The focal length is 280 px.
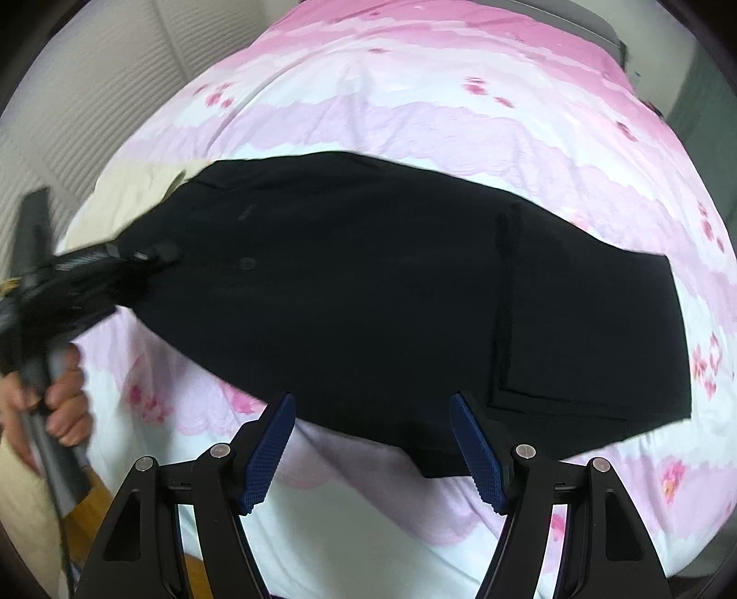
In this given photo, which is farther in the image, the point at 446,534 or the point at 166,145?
the point at 166,145

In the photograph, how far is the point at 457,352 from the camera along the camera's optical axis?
21.7 cm

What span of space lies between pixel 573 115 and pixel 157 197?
72.2 centimetres

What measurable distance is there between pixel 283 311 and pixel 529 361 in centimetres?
21.1

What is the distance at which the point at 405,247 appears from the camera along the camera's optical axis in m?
0.25

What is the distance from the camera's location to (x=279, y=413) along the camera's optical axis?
0.10 meters

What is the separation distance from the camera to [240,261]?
25.2 cm

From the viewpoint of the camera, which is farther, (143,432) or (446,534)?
(143,432)

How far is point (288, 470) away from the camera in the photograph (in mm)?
196

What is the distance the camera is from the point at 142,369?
250 mm

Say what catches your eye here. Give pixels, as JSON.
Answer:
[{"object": "white slatted wall", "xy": [92, 69]}]

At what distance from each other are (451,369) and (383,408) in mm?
60

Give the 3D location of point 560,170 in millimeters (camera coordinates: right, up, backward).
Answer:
(259, 199, -292)

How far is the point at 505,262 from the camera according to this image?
0.787 ft

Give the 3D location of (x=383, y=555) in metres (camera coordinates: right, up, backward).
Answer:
(0.008, -0.192, -0.165)

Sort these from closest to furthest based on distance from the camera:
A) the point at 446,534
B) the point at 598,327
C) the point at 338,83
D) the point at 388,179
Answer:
the point at 446,534
the point at 598,327
the point at 388,179
the point at 338,83

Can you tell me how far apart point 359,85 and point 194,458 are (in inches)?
22.59

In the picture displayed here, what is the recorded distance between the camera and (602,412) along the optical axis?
18.7 cm
